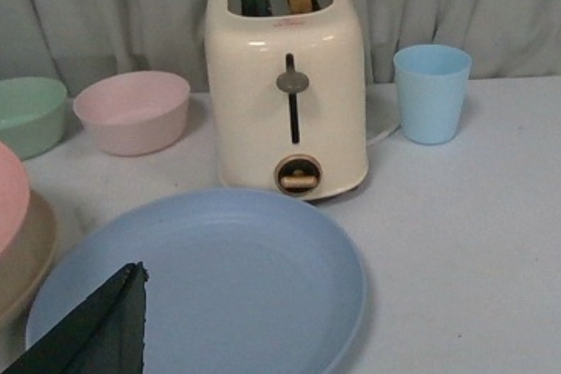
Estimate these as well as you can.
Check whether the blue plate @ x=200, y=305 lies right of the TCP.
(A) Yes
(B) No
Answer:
(B)
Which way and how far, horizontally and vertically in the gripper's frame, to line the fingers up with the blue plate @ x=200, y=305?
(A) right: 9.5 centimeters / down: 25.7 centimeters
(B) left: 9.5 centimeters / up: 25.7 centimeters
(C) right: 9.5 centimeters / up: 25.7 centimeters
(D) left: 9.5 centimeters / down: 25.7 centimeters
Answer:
(D)
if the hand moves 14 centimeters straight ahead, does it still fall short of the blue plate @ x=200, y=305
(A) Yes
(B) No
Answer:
(A)
